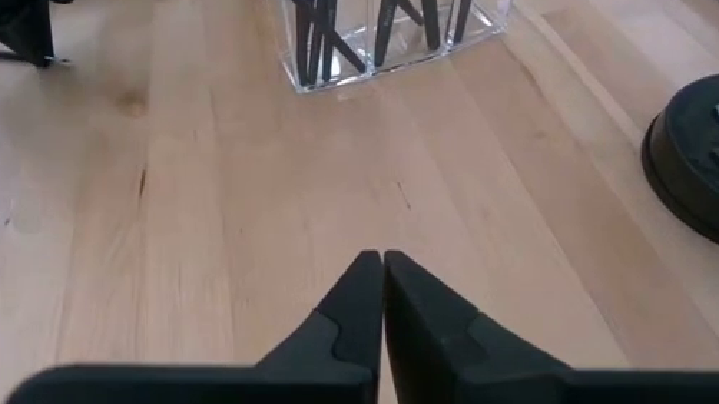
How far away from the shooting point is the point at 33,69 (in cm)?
37.9

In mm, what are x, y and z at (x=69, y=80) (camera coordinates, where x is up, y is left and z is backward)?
(100, 239, -369)

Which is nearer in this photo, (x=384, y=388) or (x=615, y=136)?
(x=384, y=388)

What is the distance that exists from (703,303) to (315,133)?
243 mm

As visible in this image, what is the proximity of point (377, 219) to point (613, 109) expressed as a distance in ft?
0.630

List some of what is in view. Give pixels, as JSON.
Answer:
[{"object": "clear plastic holder", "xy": [378, 33]}]

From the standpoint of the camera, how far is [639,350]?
0.229 meters

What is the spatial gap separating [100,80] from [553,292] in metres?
0.365

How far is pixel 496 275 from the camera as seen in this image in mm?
256

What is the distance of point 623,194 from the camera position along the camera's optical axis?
0.288 meters

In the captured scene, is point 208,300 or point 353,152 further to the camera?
point 353,152

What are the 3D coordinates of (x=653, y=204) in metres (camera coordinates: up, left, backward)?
(-0.001, -0.174, -0.283)

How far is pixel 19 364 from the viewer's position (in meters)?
0.229

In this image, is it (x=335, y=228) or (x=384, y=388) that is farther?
(x=335, y=228)

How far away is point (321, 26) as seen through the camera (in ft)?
1.072

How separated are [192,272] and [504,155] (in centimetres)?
20.9

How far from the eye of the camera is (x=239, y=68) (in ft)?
1.223

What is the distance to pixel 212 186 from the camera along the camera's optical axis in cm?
29.9
